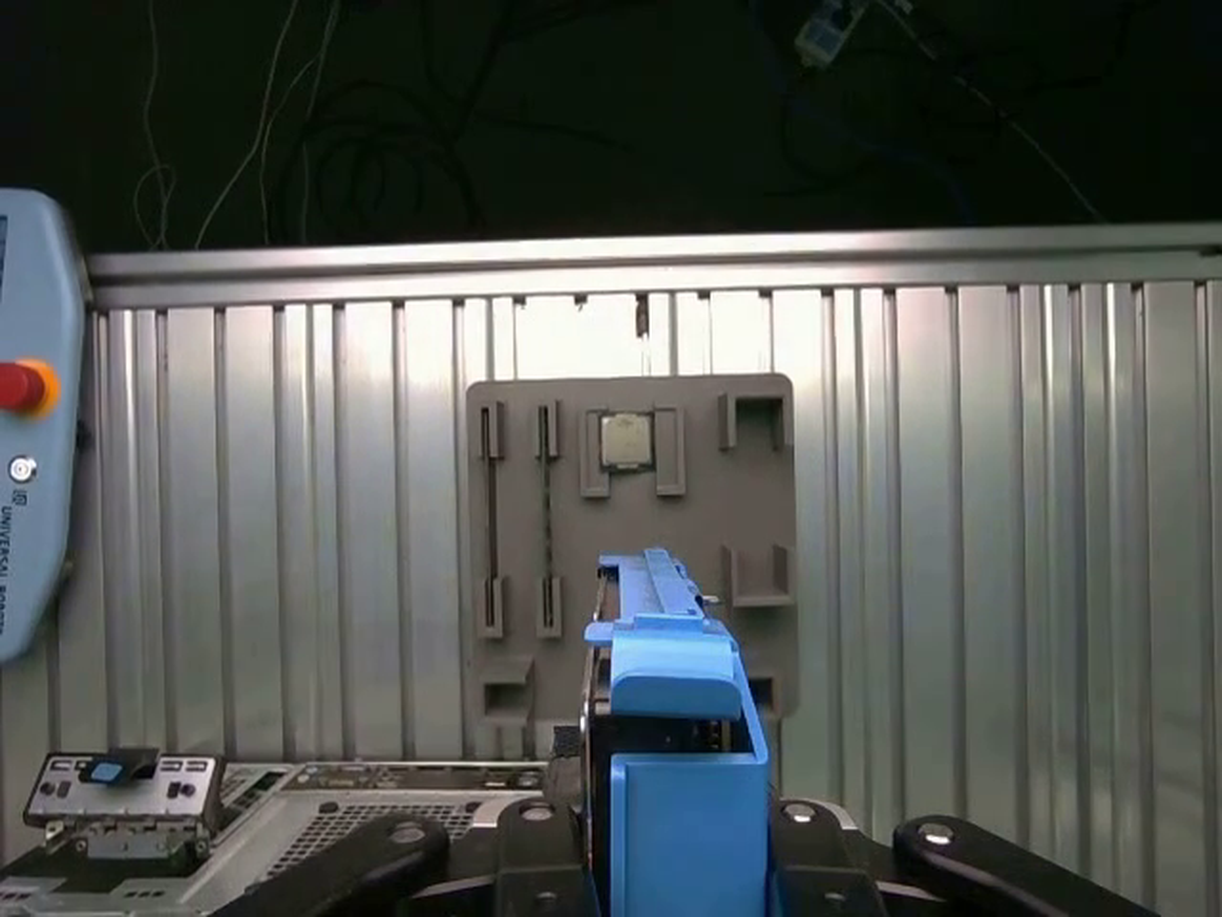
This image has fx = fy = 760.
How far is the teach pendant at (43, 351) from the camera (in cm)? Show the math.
Actual span: about 26.4 cm
Opposite edges: (43, 195), (43, 616)
Apparent span = 616 - 195 = 421 px
Distance = focal length * actual span / apparent span = 760 * 26.4 / 421 = 47.7 cm
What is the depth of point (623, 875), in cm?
10.1
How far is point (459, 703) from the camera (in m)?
0.493
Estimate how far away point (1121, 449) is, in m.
0.482
